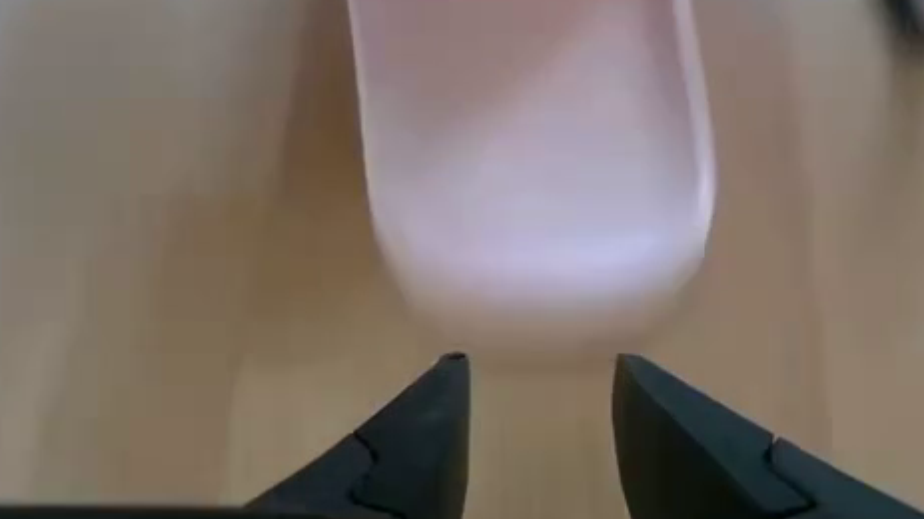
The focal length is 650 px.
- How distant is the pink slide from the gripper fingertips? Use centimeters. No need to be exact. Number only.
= 9
